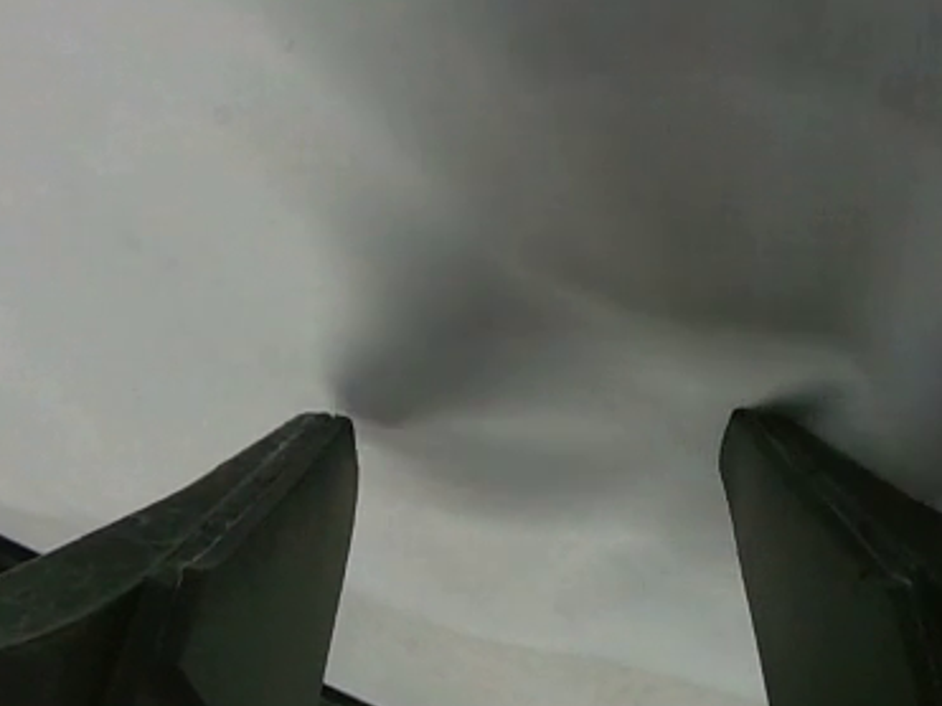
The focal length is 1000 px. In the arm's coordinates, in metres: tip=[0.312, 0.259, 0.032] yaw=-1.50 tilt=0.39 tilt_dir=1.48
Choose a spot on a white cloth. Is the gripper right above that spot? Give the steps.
White cloth: pixel (511, 74)
Going straight down, the gripper lands at: (553, 361)
Gap right in the picture ≈ -0.006 m
Gap up in the picture ≈ 0.053 m
Picture right, in the arm's axes = (cos(yaw), sin(yaw)) = (cos(-1.50), sin(-1.50)) = (0.071, -0.997)
Picture up, in the arm's axes = (-sin(yaw), cos(yaw)) = (0.997, 0.071)
Move = gap right * picture right + gap up * picture up = -0.006 * (0.071, -0.997) + 0.053 * (0.997, 0.071) = (0.052, 0.010) m
New position = tip + move = (0.312, 0.259) + (0.052, 0.010) = (0.364, 0.269) m
Length of the move = sqrt(0.052^2 + 0.010^2) = 0.053 m
Lined up (within 0.02 m)? 0.053 >= 0.02, so no
